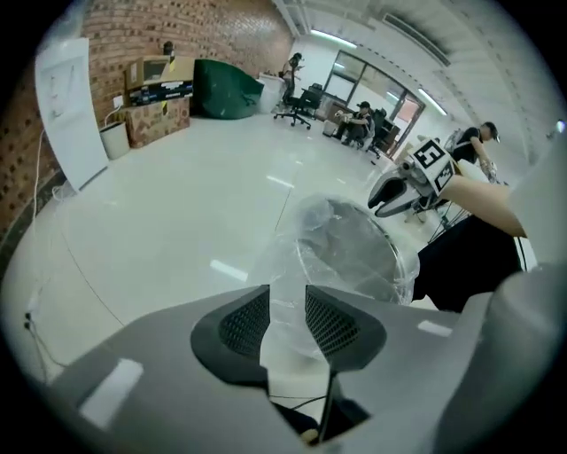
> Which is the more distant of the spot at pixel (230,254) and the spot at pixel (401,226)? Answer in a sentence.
The spot at pixel (401,226) is deeper.
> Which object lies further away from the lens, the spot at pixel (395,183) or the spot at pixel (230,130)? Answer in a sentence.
That's the spot at pixel (230,130).
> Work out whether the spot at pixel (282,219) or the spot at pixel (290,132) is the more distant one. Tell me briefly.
Probably the spot at pixel (290,132).
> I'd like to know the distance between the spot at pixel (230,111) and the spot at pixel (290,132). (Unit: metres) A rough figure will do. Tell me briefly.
~0.81 m
